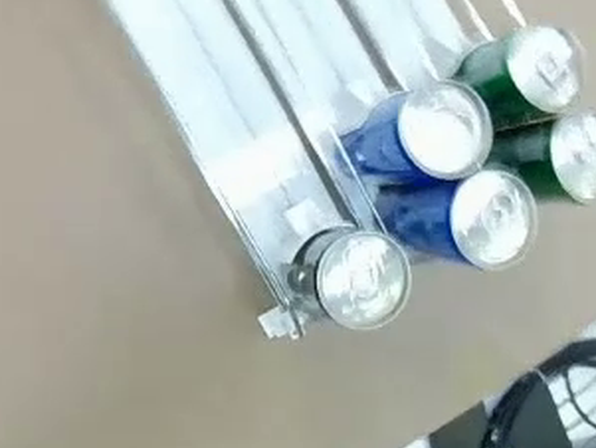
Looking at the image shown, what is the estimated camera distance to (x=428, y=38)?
51.3cm

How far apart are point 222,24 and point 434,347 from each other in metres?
0.279

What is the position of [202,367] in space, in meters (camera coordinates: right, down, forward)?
(-0.066, 0.100, 0.488)

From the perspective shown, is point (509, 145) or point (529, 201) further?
point (509, 145)

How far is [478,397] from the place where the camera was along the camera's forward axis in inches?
20.84

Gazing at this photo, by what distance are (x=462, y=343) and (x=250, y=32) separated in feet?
0.901

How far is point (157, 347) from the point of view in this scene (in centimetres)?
48.2

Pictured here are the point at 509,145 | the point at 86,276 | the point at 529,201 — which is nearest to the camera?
the point at 529,201

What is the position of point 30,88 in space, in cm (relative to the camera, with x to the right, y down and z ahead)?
(-18.1, -9.7, 46.2)

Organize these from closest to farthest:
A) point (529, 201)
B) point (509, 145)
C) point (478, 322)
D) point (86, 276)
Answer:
point (529, 201)
point (509, 145)
point (86, 276)
point (478, 322)

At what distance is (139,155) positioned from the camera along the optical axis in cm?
47.8

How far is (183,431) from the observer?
48.7cm

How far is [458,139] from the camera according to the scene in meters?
0.371

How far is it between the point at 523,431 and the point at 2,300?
20.36 inches

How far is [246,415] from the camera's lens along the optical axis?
49.5cm

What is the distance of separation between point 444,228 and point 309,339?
16.4 cm

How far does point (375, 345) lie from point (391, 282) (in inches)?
5.67

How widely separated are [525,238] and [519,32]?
0.115m

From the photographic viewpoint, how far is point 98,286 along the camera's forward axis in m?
0.473

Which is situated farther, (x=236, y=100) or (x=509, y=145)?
(x=236, y=100)

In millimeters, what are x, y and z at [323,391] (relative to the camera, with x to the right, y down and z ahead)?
(20, 120, 506)

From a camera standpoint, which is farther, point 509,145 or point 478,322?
point 478,322

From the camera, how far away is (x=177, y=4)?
1.563 feet
